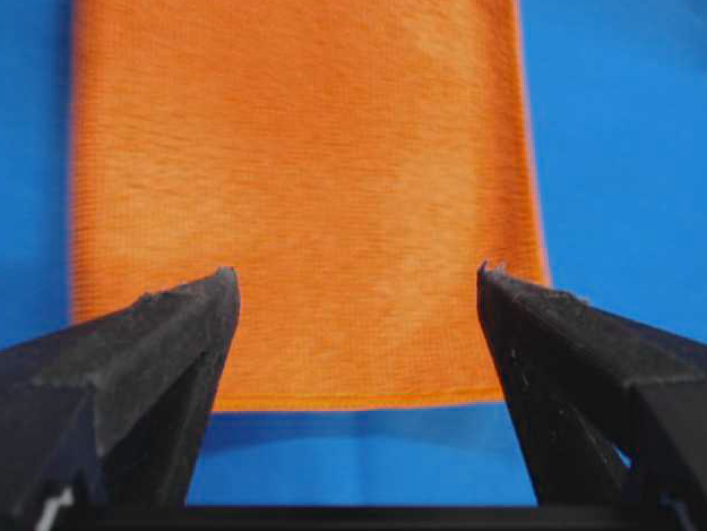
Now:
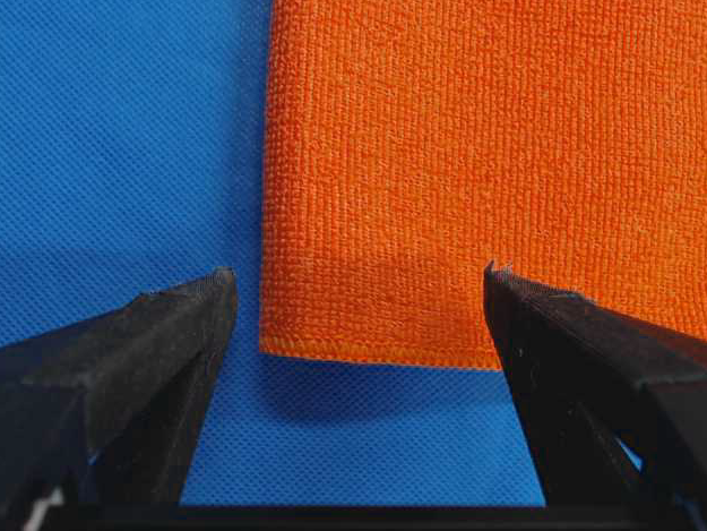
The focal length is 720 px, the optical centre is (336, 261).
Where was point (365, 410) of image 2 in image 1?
hidden
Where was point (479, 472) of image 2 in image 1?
[276, 493]
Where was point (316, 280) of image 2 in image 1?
hidden
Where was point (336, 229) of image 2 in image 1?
hidden
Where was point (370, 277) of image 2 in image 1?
hidden
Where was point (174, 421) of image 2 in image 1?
on the gripper
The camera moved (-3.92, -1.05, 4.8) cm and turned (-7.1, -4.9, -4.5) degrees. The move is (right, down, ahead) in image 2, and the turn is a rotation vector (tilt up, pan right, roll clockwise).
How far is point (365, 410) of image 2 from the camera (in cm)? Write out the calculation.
Match in image 1: hidden, so can't triangulate
Depth ≈ 17.7 cm
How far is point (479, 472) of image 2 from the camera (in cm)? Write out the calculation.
Match in image 1: (276, 493)
Lens distortion: small
Corrected for the turn = (276, 493) rotated by (7.1, 4.9, 4.5) degrees = (325, 394)
Disparity in x = 325 − 479 = -154 px
Pixels from centre = 325 − 336 = -11 px
Depth = (focal length × move right − pixels from centre × move ahead) ÷ disparity = (720 × (-3.92) − (-11) × 4.8) ÷ (-154) = (-2822.4 − (-52.8)) ÷ (-154) = -2769.6 ÷ (-154) = 18.0 cm
